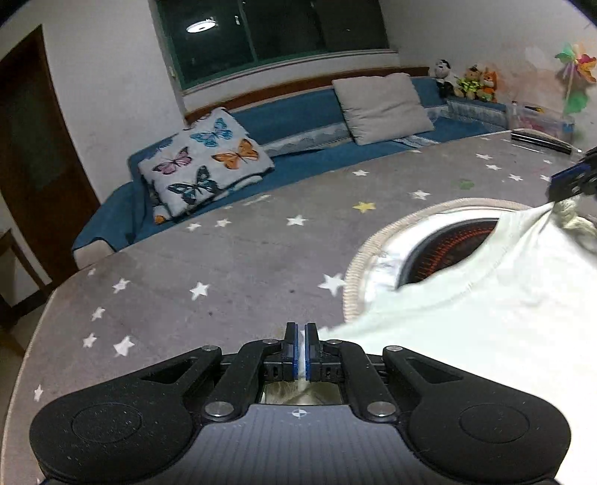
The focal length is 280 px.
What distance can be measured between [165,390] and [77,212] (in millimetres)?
2280

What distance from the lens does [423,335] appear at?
169 millimetres

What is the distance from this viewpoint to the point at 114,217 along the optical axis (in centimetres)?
110.1

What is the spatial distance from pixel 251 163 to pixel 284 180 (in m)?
0.22

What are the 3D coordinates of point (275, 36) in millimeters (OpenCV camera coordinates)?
(-234, -2054, 1898)

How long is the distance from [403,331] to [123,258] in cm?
41.0

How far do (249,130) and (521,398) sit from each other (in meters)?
1.77

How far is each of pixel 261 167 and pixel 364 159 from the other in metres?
0.56

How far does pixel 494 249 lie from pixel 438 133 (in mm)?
1720

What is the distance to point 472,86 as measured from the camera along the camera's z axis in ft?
4.76

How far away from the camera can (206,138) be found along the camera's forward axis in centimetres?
133.9

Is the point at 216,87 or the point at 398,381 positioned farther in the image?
the point at 216,87

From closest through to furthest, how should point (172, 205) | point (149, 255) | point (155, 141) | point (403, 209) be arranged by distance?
point (403, 209), point (149, 255), point (172, 205), point (155, 141)

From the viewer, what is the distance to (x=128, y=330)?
244 mm

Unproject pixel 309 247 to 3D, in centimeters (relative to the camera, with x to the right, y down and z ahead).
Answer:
(0.8, -1.4, 28.6)

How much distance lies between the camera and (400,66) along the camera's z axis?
2189mm

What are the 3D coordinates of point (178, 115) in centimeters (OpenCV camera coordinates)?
(-80.4, -95.8, 149.9)

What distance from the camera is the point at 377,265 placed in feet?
0.81

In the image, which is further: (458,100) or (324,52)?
(324,52)

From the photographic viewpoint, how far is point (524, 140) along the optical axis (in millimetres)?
433

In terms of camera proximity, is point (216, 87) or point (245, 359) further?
point (216, 87)

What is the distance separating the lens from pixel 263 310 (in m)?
0.23

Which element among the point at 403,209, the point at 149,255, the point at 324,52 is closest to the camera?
the point at 403,209
